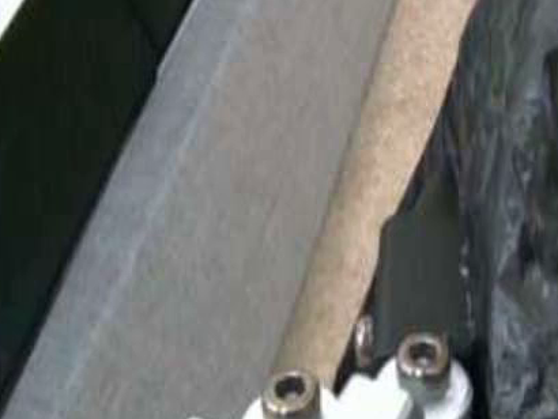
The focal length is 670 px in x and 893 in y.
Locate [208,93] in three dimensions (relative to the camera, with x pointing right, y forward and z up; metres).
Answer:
(-0.043, 0.453, 0.057)

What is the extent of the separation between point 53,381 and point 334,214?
0.281 meters

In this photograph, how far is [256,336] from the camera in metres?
0.513

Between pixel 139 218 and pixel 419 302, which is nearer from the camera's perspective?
pixel 419 302

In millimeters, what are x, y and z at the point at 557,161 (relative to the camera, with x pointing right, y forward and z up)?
(42, 94, 5)

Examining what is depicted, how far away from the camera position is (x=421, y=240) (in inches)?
4.31

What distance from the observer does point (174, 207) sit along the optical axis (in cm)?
43.1

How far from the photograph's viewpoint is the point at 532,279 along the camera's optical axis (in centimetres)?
9.0

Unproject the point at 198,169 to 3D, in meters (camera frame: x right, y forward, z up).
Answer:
(-0.049, 0.447, 0.019)

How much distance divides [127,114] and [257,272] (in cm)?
12.9

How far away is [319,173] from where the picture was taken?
0.575m

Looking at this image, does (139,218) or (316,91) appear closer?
(139,218)

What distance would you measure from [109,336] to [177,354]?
0.056 m

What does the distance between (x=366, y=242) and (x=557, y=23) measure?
476 millimetres

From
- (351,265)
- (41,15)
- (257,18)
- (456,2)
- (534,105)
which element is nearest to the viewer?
(534,105)

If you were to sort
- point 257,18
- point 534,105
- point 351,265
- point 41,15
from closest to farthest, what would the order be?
point 534,105 < point 41,15 < point 257,18 < point 351,265

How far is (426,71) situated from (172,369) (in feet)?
1.113

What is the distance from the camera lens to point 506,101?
0.098 metres

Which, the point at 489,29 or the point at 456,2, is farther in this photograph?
the point at 456,2

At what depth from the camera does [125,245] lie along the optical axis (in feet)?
1.339

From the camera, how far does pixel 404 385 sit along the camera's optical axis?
0.090m

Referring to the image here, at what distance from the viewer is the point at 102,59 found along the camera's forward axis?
0.424 metres

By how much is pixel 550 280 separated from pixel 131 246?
1.116ft
